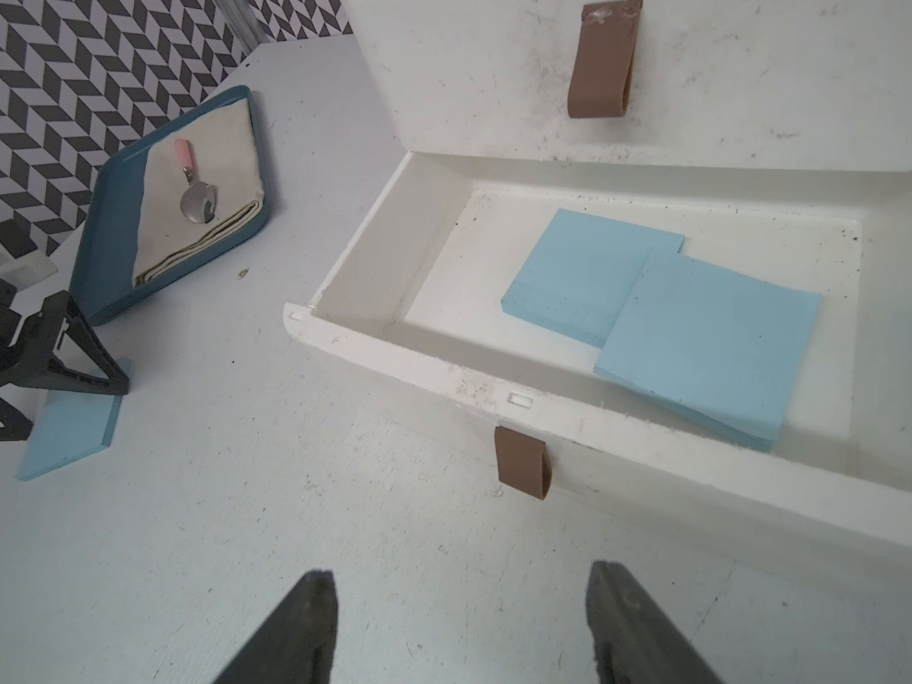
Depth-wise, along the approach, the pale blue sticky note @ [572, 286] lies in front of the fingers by 16 centimetres.
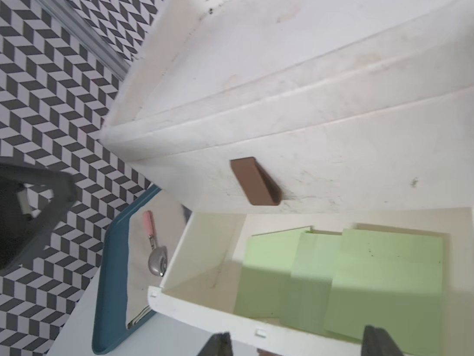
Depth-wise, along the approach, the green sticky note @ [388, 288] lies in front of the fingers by 9 centimetres.
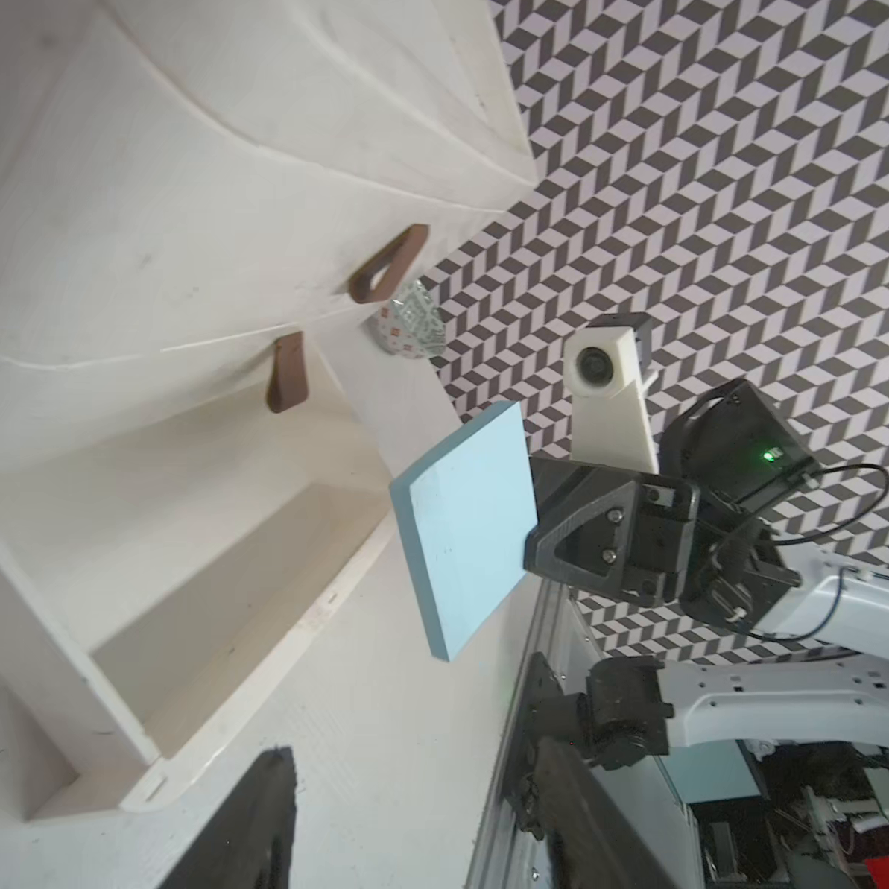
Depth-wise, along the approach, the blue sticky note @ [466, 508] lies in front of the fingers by 11 centimetres.
